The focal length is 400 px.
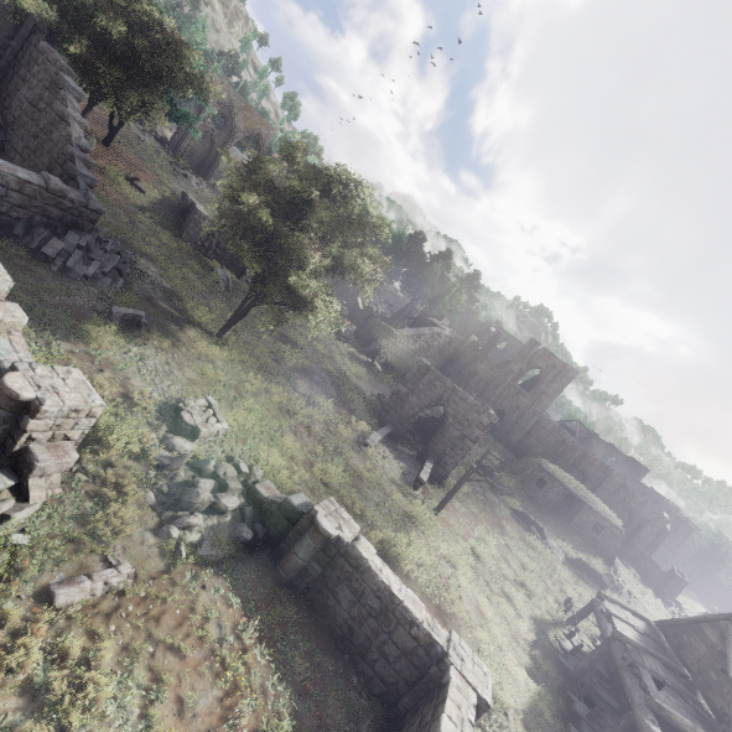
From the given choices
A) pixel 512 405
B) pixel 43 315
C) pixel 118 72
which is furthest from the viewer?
pixel 512 405

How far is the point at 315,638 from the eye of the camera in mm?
9947

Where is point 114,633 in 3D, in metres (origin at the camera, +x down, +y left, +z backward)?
(4.77, 4.48, -7.03)

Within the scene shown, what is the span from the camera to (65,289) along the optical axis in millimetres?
13488

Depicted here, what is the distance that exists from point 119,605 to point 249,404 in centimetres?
928

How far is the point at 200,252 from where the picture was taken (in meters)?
27.0

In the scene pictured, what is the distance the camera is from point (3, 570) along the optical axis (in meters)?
6.22

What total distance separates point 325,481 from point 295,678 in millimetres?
7491

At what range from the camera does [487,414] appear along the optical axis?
80.1ft

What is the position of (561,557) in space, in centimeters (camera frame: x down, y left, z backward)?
(1379, -1406, -2878)

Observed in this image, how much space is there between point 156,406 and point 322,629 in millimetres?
7989

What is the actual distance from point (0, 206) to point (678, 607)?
6399 cm

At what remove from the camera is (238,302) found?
2516cm

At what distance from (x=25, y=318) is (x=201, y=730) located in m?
9.20

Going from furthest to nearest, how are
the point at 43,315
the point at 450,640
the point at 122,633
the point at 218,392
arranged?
the point at 218,392 → the point at 43,315 → the point at 450,640 → the point at 122,633

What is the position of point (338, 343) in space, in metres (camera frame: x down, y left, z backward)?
(-1.94, 2.37, -34.27)

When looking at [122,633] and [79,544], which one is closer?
[122,633]

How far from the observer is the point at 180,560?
8862 millimetres

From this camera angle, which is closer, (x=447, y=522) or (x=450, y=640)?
(x=450, y=640)

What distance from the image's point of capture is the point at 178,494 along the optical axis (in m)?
10.1

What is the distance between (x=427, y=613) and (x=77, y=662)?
7.61 metres

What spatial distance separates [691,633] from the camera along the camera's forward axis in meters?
17.7

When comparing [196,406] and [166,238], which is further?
[166,238]
